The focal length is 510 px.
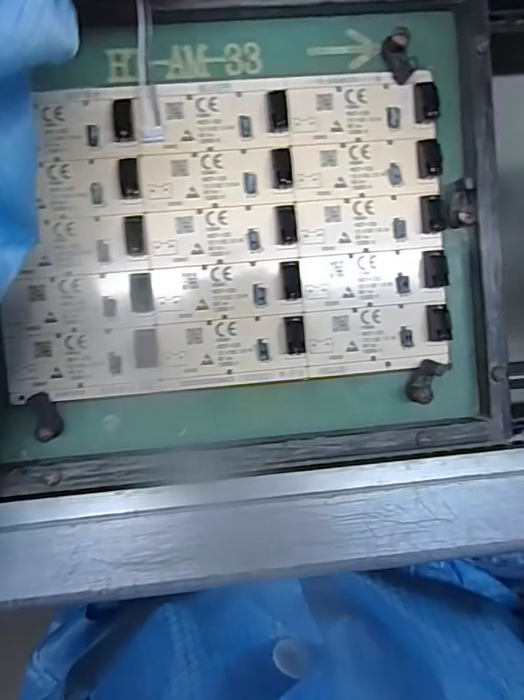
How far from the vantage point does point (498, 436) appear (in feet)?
0.762

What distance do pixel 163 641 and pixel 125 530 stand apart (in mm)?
66

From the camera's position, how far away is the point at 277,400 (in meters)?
0.233

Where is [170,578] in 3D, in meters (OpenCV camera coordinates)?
(-0.040, 0.099, 0.223)

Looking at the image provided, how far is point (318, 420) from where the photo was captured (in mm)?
235

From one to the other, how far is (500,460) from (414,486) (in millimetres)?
42

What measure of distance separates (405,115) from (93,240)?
0.148 metres

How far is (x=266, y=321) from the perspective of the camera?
0.747 feet

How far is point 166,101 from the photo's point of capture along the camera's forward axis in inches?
8.47

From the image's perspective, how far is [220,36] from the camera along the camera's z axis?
21.6 centimetres

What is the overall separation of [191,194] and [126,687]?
0.709 feet

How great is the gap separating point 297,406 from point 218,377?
0.127 ft

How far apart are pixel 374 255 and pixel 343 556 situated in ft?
0.441

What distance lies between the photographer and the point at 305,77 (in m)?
0.220

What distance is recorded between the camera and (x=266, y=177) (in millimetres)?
222

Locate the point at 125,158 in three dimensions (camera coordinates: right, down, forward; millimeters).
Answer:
(-59, -82, 215)

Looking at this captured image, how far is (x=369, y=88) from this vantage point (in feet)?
0.733

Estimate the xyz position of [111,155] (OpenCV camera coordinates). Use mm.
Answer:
(-64, -83, 214)
